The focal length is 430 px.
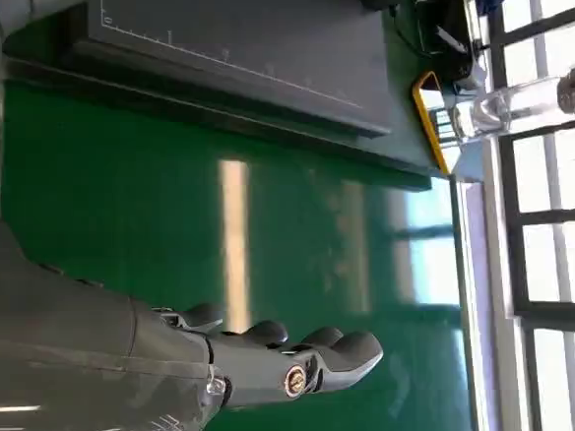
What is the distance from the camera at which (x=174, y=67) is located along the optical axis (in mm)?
309

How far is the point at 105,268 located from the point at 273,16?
0.874 ft

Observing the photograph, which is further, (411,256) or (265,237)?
(411,256)

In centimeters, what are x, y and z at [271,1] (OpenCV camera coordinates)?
(-1.5, -19.7, 39.1)

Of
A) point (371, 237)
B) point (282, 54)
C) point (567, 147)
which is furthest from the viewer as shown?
point (567, 147)

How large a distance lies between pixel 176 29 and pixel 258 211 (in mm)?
208

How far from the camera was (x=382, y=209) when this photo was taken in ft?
2.125

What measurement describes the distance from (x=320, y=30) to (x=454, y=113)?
0.387 meters

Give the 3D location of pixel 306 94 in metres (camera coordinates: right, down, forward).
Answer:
(0.018, -0.116, 0.411)

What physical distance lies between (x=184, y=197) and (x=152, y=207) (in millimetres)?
35

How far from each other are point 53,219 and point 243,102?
0.181m

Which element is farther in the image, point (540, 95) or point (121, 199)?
point (540, 95)

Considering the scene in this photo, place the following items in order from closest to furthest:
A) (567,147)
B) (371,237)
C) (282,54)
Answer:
(282,54)
(371,237)
(567,147)

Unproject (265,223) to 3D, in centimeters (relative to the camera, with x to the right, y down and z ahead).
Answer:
(-2.5, 0.9, 46.8)

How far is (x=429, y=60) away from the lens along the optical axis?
72.6 centimetres

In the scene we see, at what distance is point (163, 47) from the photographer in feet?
0.982

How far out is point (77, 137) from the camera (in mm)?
328

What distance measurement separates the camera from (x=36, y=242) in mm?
298

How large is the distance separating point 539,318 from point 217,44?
3.318 m

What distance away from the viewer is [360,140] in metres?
0.533

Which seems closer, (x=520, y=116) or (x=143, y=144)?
(x=143, y=144)

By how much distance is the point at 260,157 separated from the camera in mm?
473

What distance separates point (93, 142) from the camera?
0.337 m
